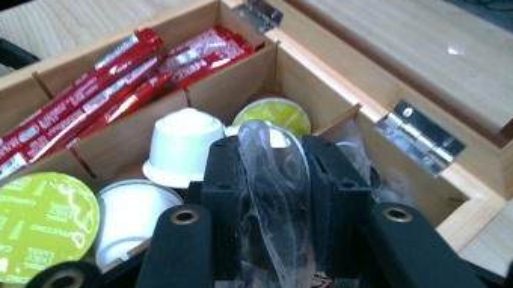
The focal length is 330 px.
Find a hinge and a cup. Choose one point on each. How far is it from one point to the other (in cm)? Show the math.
Hinge: pixel (427, 144), depth ≈ 16.4 cm
Cup: pixel (187, 130), depth ≈ 17.3 cm
Difference across the image ≈ 12.2 cm
Depth difference = 17.3 − 16.4 = 0.9 cm
Total distance = √(difference across the image² + depth difference²) = √(12.2² + 0.9²) = 12.2 cm
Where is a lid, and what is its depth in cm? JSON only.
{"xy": [468, 73], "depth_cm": 29.7}
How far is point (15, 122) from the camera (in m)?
0.214
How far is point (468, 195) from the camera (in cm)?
14.7
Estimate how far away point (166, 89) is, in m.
0.206
